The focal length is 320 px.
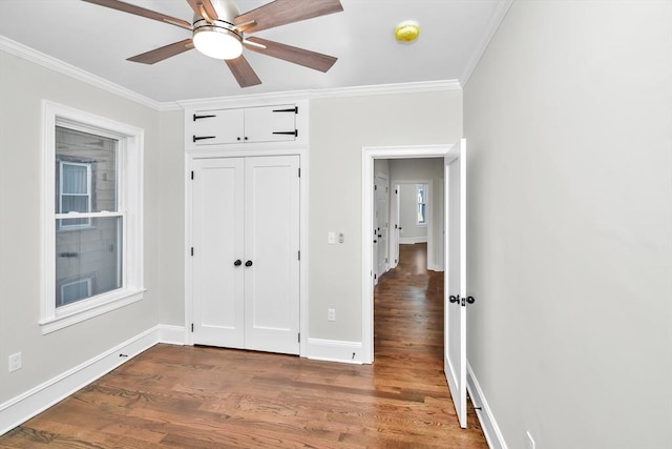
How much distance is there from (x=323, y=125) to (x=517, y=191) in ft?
6.70

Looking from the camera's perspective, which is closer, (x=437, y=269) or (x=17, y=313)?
(x=17, y=313)

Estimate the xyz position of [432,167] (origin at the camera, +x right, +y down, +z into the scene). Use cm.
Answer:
(208, -123, 699)

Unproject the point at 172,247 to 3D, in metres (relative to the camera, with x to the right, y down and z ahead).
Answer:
(-1.82, 0.26, 3.60)

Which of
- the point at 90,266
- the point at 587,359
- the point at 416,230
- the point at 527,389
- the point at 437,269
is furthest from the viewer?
the point at 416,230

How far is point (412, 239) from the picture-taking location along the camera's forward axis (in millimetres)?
11578

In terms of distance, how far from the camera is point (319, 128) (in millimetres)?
3213

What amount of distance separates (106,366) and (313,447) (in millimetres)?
2182

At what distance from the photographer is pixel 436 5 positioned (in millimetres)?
1829

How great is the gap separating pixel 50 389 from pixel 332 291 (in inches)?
93.1

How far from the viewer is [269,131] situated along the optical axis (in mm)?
3299

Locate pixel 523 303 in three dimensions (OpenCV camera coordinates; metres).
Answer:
(0.91, 0.38, 1.57)

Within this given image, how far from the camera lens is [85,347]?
279cm

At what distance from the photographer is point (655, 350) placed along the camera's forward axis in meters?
0.77

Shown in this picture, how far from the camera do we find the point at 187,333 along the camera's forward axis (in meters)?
3.56

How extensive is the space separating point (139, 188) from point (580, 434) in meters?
3.80

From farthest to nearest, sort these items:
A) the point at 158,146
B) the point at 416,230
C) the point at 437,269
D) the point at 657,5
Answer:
the point at 416,230 → the point at 437,269 → the point at 158,146 → the point at 657,5

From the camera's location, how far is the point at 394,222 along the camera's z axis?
7832mm

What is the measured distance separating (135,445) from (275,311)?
1.54m

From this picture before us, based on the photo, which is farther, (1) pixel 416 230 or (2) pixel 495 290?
(1) pixel 416 230

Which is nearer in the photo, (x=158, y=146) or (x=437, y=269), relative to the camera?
(x=158, y=146)

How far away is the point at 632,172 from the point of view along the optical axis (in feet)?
2.75

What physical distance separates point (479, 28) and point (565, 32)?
1051 mm
